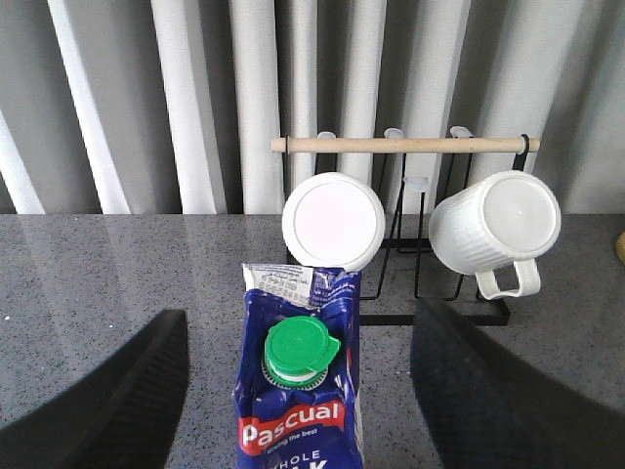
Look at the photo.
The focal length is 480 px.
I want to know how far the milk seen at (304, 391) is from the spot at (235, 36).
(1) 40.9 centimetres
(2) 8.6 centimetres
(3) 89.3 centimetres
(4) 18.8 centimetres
1

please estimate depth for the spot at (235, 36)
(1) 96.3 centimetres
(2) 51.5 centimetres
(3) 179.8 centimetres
2

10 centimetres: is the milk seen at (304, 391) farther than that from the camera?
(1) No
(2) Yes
2

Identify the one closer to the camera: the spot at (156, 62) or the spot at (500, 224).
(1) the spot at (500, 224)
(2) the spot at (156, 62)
1

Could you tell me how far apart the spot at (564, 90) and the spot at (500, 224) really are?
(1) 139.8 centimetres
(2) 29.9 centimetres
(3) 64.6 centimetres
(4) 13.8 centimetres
2

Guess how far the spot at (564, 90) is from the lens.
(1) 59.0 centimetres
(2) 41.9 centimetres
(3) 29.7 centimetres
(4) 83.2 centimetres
1

